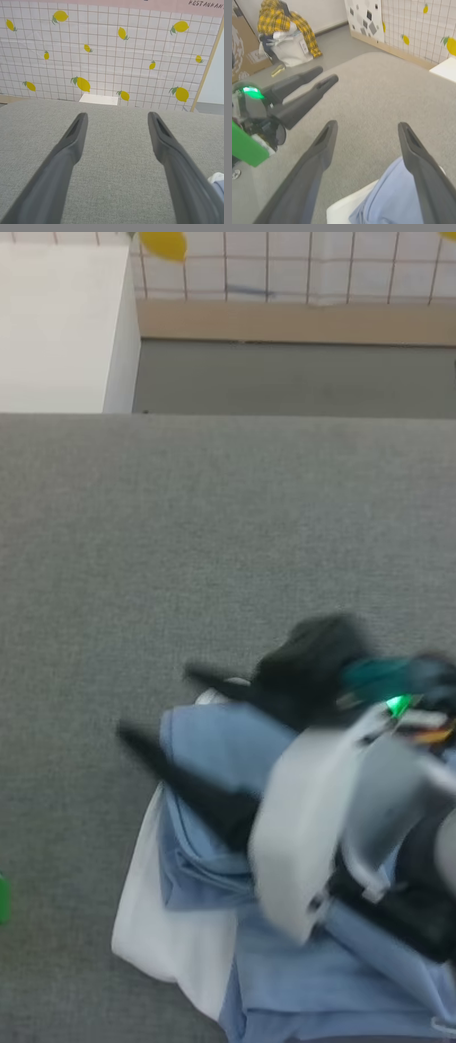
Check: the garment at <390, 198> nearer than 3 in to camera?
No

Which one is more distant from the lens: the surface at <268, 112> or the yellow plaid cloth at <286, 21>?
Farther: the yellow plaid cloth at <286, 21>

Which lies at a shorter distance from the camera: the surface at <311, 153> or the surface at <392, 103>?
Should be the surface at <311, 153>.

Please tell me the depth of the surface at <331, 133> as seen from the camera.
Roughly 4.0 in.

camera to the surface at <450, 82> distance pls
I'd say 13.8 in.

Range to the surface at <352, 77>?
18.0 in from the camera.

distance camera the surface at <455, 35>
Roughly 28.0 in from the viewpoint.

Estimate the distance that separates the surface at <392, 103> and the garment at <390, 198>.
~7.9 in

